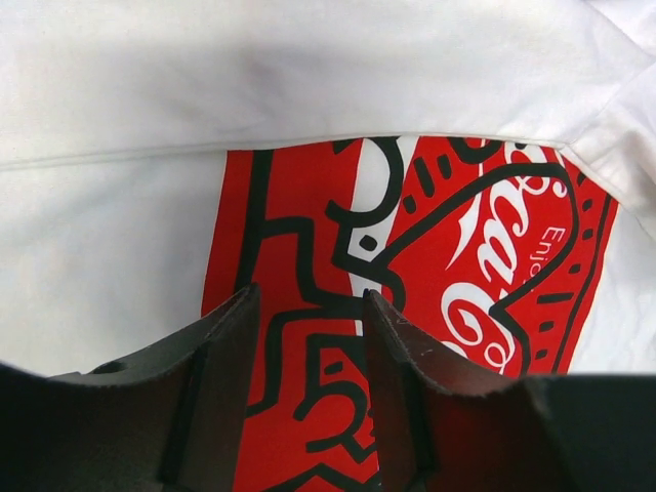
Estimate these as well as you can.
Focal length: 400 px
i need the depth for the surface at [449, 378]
70 millimetres.
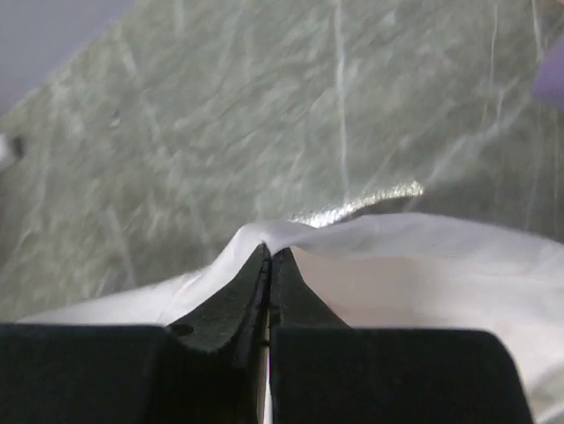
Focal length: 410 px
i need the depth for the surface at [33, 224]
500 millimetres.
